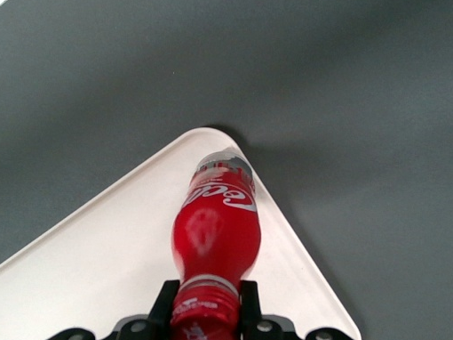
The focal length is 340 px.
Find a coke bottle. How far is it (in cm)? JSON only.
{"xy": [216, 231], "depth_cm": 16.4}
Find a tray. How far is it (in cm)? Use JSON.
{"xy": [95, 271], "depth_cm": 34.3}
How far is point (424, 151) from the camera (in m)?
0.284
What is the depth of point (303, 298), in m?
0.320
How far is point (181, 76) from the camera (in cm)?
29.5
